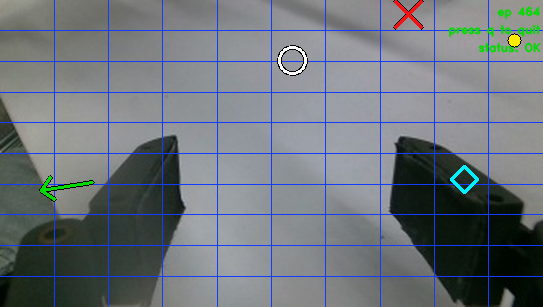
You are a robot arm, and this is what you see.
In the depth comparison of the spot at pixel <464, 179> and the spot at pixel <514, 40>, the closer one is the spot at pixel <464, 179>.
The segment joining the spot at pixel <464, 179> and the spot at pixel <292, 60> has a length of thirteen centimetres.
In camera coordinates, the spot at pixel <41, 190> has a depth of twenty-eight centimetres.
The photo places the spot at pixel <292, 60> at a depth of nineteen centimetres.
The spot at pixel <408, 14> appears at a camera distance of nineteen centimetres.
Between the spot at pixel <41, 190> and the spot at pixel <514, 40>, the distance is thirty-three centimetres.
